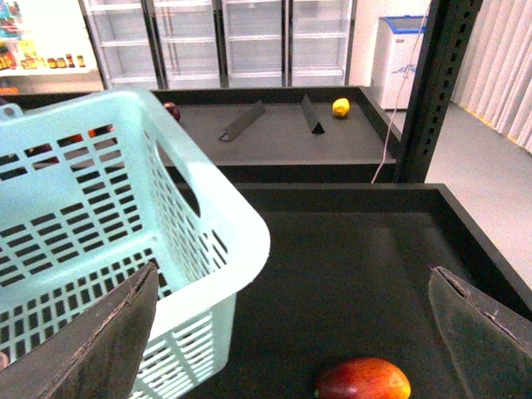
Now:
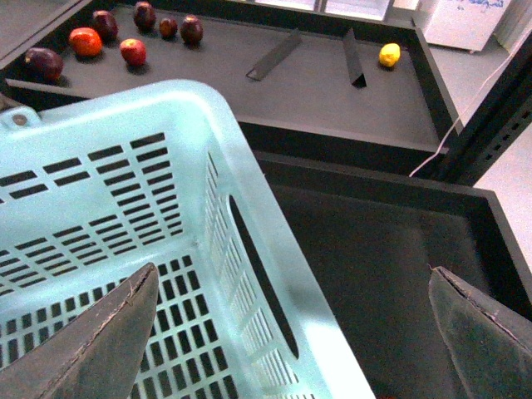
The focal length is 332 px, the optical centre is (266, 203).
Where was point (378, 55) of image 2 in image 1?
[331, 109]
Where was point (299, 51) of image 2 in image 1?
[264, 117]
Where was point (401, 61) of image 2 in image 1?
[352, 111]
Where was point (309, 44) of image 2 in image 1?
[272, 111]
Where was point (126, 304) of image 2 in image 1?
on the gripper
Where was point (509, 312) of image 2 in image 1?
on the gripper
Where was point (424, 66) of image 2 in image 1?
[371, 110]
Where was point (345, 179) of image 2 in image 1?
[310, 193]
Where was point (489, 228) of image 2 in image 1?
[446, 212]
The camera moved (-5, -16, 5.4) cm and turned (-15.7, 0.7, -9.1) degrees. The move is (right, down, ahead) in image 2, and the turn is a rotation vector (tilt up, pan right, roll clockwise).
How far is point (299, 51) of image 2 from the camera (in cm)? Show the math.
Match in image 1: (264, 117)
Lens distortion: small
Corrected for the turn = (264, 117) rotated by (15.7, -0.7, 9.1) degrees = (283, 11)
Disparity in y = 11 - 51 = -40 px
Pixels from centre = 11 - 203 = -192 px
Depth = (focal length * move down - pixels from centre * move ahead) / disparity = (332 * (-16) - (-192) * 5.4) / (-40) = (-5312 - (-1036.8)) / (-40) = -4275.2 / (-40) = 106.9 cm
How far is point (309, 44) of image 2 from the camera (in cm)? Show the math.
Match in image 1: (272, 111)
Lens distortion: small
Corrected for the turn = (272, 111) rotated by (15.7, -0.7, 9.1) degrees = (293, 5)
Disparity in y = 5 - 44 = -39 px
Pixels from centre = 5 - 203 = -198 px
Depth = (focal length * move down - pixels from centre * move ahead) / disparity = (332 * (-16) - (-198) * 5.4) / (-39) = (-5312 - (-1069.2)) / (-39) = -4242.8 / (-39) = 108.8 cm
